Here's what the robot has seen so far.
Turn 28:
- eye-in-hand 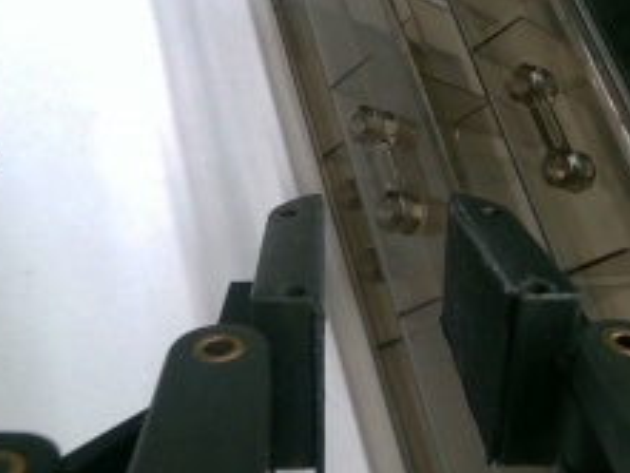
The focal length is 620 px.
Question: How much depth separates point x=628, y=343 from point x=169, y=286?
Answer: 9.9 cm

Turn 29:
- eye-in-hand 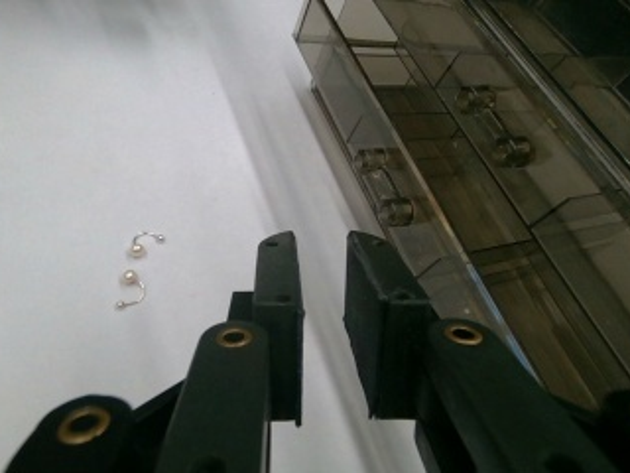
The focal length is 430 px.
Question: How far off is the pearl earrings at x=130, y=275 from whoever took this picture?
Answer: 17.0 cm

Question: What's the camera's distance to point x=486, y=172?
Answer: 16.9 cm

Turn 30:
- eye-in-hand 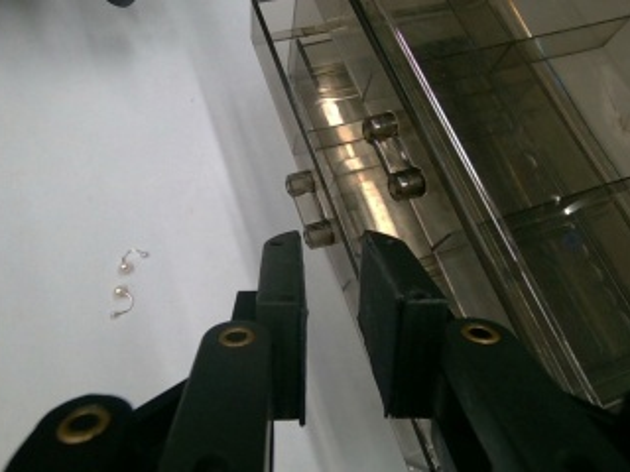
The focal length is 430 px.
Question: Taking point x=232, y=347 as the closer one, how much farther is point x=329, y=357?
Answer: 15.2 cm

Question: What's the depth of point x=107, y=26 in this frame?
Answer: 27.1 cm

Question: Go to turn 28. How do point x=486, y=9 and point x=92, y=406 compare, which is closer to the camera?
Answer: Point x=92, y=406

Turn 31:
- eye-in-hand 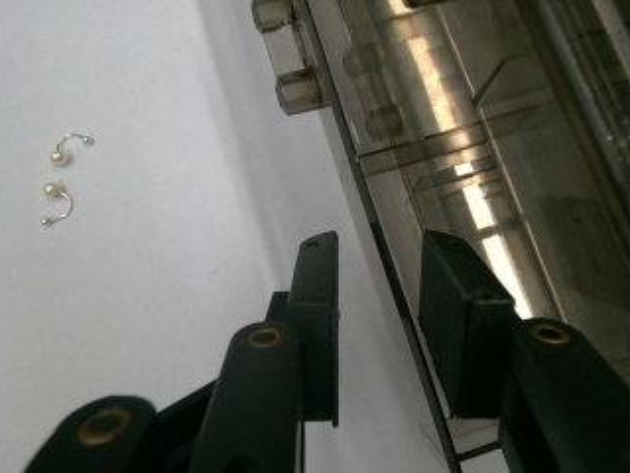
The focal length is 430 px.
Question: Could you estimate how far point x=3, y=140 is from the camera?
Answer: 17.4 cm

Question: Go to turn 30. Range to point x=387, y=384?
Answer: 8.0 cm

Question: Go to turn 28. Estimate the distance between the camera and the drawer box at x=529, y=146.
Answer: 16.4 cm

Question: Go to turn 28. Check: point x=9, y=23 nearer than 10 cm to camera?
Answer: No

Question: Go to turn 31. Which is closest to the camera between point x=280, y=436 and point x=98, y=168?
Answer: Point x=280, y=436

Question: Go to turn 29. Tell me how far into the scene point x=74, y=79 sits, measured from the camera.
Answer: 21.2 cm

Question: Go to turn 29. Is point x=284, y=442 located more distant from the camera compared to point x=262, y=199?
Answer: No

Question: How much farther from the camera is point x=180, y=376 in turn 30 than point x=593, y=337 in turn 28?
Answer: 13.6 cm

